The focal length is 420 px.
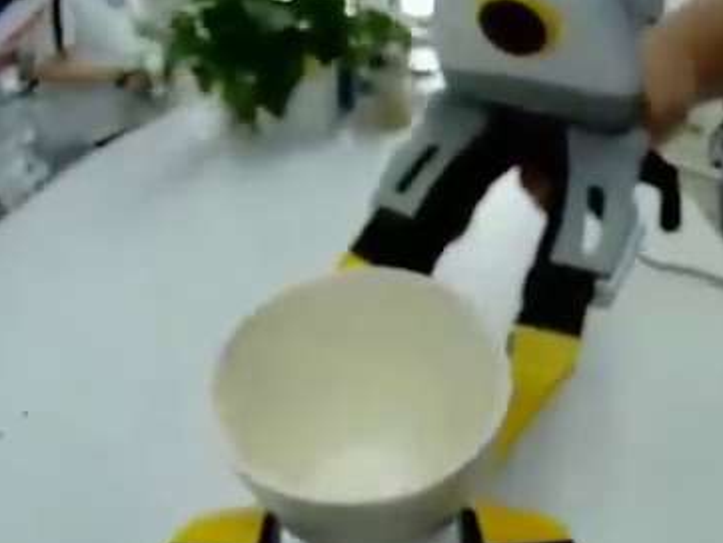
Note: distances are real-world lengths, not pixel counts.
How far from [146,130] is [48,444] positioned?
958 mm

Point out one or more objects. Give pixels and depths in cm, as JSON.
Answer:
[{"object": "potted plant", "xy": [276, 26], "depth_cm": 47.4}, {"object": "white paper cup", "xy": [362, 396], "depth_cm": 11.7}, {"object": "white table", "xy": [16, 436], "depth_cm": 22.2}]

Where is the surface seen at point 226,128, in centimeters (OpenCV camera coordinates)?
(-26.5, -29.1, 79.1)

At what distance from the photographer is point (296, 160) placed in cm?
56.7

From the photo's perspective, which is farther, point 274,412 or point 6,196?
point 6,196

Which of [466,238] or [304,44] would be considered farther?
[304,44]

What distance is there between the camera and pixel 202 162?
0.632 m

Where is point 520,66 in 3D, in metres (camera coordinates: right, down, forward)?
(0.053, -0.072, 0.127)

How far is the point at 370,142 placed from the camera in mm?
604

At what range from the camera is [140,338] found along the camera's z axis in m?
0.298

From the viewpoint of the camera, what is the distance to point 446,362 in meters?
0.112

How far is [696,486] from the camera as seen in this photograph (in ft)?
0.510

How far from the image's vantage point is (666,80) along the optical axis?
0.158m

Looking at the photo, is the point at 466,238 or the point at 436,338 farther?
the point at 466,238

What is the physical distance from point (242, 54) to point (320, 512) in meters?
0.586

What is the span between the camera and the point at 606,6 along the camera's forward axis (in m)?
0.097

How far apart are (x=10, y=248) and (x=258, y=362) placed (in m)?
0.678

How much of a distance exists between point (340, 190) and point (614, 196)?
1.199 feet
